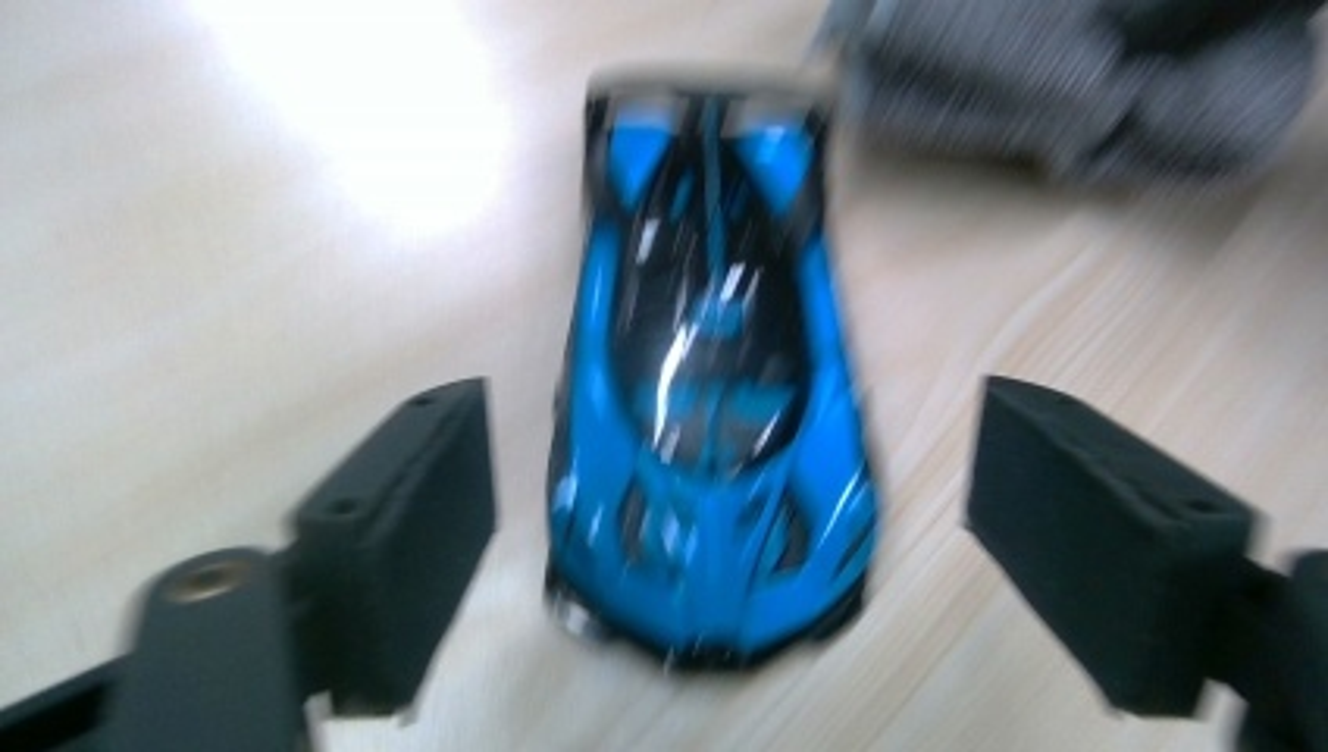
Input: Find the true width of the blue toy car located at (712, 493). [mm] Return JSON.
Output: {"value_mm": 62}
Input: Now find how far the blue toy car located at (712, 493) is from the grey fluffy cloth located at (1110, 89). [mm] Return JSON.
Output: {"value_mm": 170}
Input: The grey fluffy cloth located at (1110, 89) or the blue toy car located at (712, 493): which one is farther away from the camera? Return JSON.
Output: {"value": "grey fluffy cloth"}
